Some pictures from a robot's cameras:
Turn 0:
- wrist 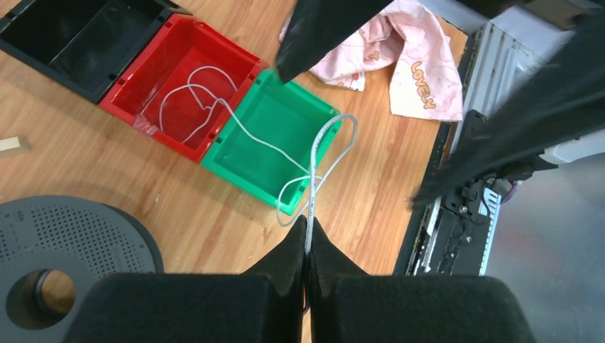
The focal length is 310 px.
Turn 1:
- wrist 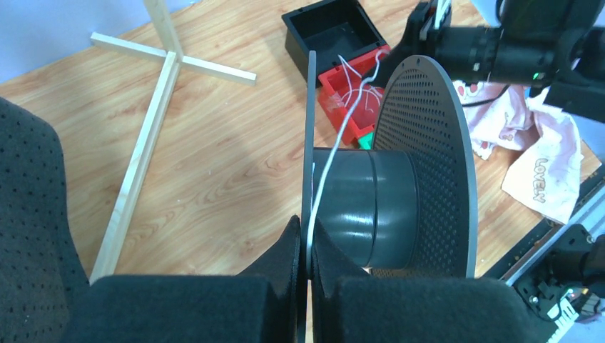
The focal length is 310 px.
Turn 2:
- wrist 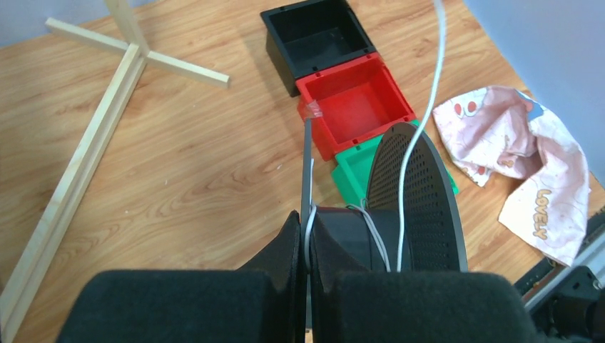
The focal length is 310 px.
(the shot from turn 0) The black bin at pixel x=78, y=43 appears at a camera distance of 39.8 cm.
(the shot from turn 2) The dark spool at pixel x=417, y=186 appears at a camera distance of 16.9 cm.
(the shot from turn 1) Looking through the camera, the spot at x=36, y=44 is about 46.2 cm away.
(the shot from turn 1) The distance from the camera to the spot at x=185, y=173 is 49.8 cm.
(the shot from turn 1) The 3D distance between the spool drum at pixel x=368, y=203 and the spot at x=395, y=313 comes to 13.4 cm.
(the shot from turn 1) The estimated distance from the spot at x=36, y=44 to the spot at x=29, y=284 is 38.5 cm.
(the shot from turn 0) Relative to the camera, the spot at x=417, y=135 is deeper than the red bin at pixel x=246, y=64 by 11.0 cm.
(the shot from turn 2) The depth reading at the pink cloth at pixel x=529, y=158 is 54.3 cm.
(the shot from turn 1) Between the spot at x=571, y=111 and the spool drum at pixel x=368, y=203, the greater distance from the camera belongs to the spot at x=571, y=111.
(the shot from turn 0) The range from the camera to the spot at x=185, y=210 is 40.5 cm.
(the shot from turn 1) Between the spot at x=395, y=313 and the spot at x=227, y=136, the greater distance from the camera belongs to the spot at x=227, y=136.
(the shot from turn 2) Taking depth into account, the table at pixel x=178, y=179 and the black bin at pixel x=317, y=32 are 35.0 cm apart.
